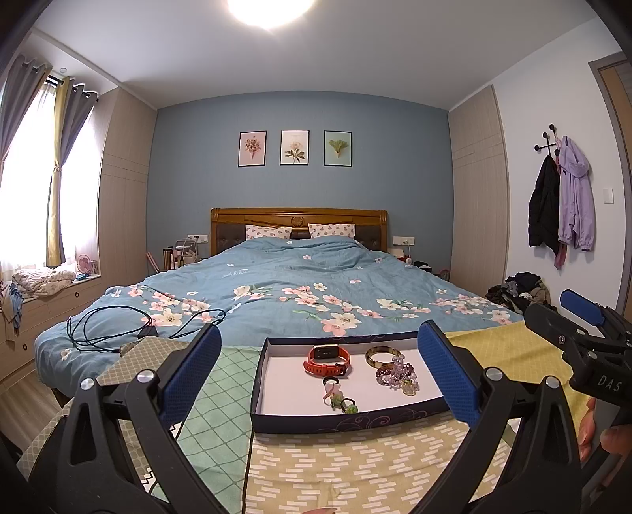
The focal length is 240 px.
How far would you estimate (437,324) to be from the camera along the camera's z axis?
690mm

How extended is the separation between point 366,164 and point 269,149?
1035 millimetres

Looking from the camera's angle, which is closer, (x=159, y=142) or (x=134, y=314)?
(x=134, y=314)

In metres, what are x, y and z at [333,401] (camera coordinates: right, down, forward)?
(0.019, 0.182, 0.262)

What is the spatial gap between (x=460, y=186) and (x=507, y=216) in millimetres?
840

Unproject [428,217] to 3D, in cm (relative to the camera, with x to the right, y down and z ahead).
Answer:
(123.8, -41.5, 252.8)

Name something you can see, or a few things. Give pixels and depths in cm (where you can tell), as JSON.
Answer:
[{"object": "patchwork yellow-and-green cloth", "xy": [354, 466]}, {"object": "tortoiseshell bangle", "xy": [382, 356]}, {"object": "orange-strapped smartwatch", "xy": [327, 359]}, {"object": "shallow navy cardboard tray", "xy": [354, 417], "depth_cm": 21.2}]

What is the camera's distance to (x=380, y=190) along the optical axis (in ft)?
8.097

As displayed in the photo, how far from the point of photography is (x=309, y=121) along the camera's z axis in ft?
7.693

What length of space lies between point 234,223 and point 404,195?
181.6 cm

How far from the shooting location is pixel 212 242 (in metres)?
2.341

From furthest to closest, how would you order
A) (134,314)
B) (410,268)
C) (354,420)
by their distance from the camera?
(410,268), (134,314), (354,420)

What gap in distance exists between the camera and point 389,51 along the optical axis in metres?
1.475

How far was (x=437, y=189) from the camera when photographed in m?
2.493

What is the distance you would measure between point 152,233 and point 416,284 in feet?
9.184

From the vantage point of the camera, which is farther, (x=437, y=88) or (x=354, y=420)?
(x=437, y=88)

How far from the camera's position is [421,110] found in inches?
93.31

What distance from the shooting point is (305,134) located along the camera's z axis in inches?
92.87
